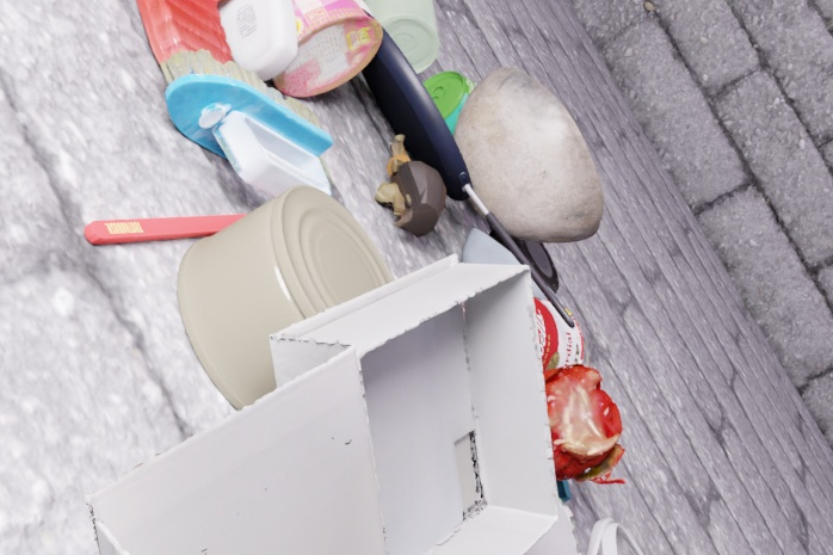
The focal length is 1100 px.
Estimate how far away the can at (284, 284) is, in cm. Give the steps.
Edges: (192, 349), (358, 223)
Actual span parallel to the image plane ≈ 12.3 cm
Span in the image = √((358 − 192)² + (349 − 223)²) = 208 px
Depth = focal length × actual span ÷ span in the image = 1100 × 12.3 ÷ 208 = 65.0 cm
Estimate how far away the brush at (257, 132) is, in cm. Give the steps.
Edges: (161, 63), (332, 192)
Actual span parallel to the image plane ≈ 14.1 cm
Span in the image = √((332 − 161)² + (192 − 63)²) = 214 px
Depth = focal length × actual span ÷ span in the image = 1100 × 14.1 ÷ 214 = 72.5 cm
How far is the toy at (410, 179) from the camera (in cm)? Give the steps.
Edges: (400, 134), (423, 235)
Actual span parallel to the image plane ≈ 9.0 cm
Span in the image = √((423 − 400)² + (235 − 134)²) = 104 px
Depth = focal length × actual span ÷ span in the image = 1100 × 9.0 ÷ 104 = 95.2 cm
